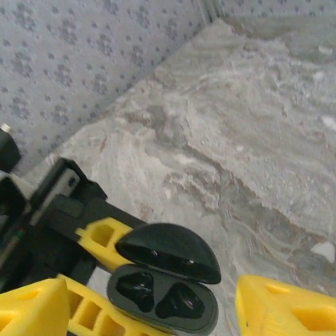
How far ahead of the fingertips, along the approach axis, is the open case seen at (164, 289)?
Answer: 0.030m
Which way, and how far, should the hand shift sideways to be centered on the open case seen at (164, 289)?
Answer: Right: 0.006m
